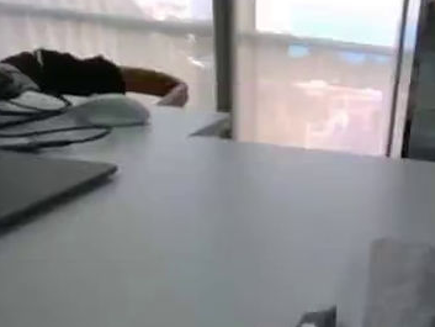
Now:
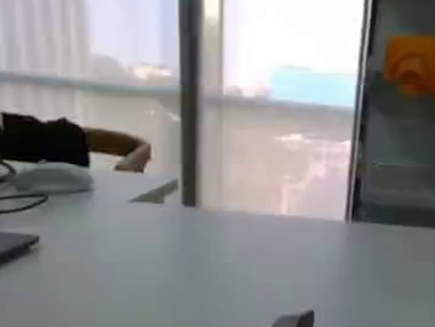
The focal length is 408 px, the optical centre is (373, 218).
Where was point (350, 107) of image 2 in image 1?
[390, 46]
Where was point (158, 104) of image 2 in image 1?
[187, 42]
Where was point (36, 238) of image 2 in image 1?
[114, 168]
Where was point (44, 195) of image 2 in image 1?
[108, 127]
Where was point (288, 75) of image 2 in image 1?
[327, 9]
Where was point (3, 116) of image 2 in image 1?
[41, 53]
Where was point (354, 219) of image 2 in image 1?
[404, 157]
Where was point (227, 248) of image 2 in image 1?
[303, 184]
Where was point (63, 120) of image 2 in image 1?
[99, 58]
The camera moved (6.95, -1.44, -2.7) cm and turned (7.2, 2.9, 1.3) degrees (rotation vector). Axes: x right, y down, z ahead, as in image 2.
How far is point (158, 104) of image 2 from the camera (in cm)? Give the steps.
Same point in image 1: (187, 42)
Lens distortion: small
Corrected for the turn = (187, 42) rotated by (-7.2, -2.9, -1.3) degrees = (167, 101)
Disparity in x = 167 - 158 = 9 px, too small to triangulate
Estimated depth ~ 167.2 cm
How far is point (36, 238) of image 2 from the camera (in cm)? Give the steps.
Same point in image 1: (114, 168)
Lens distortion: too large to triangulate
Estimated depth ~ 41.0 cm
